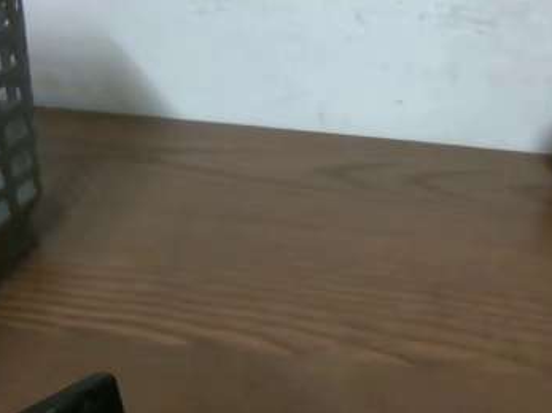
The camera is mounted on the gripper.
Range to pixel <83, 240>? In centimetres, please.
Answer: 42.1
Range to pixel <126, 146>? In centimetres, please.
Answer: 56.7
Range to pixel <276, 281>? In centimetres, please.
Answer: 37.6
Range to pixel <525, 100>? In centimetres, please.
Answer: 52.9
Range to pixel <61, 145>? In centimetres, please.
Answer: 57.0
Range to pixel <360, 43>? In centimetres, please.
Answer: 53.0
